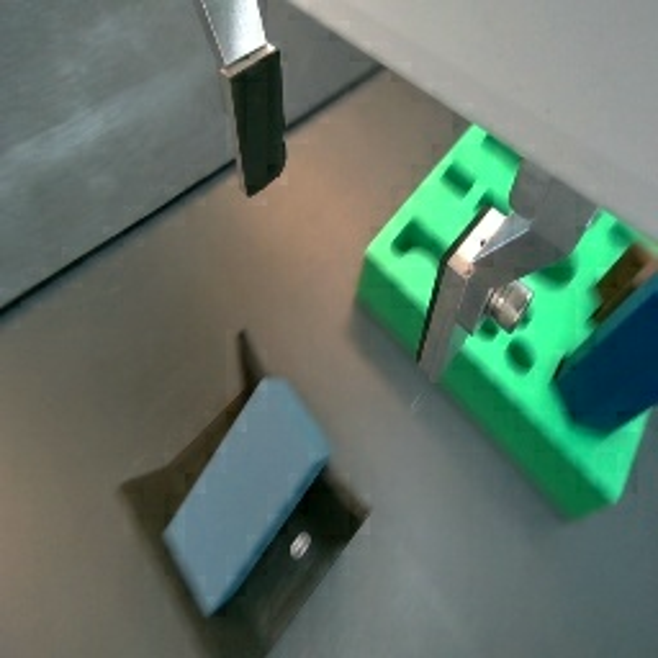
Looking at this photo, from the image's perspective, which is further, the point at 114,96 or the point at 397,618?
the point at 114,96

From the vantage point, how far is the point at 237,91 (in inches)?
5.39

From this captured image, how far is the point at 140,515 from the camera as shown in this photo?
9.88 inches

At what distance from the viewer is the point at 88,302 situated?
345mm

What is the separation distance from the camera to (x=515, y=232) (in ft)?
0.32

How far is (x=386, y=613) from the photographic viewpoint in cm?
27.8

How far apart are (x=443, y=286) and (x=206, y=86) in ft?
1.21

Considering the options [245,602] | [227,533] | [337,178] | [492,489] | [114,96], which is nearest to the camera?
[227,533]

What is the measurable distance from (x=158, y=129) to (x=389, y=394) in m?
0.28

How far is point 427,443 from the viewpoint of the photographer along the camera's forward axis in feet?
1.08

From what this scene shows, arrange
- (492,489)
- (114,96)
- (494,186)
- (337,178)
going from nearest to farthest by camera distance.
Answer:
(492,489) → (114,96) → (494,186) → (337,178)

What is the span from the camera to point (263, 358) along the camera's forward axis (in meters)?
0.34

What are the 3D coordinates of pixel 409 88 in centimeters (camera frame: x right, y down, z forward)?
(11.4, -23.3, 51.5)

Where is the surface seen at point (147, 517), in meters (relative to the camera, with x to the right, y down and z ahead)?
(-0.111, 0.090, 0.254)

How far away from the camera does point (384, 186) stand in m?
0.44

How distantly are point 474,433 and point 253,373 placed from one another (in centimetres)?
19.2

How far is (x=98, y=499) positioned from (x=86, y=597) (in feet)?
0.15

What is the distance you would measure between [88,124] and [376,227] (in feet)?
0.90

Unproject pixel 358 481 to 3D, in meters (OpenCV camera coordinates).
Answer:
(0.029, 0.089, 0.312)

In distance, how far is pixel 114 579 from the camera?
267 millimetres

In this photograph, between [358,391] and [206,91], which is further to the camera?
[206,91]

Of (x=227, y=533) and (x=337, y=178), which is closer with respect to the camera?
(x=227, y=533)

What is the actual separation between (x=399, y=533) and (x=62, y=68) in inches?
15.57
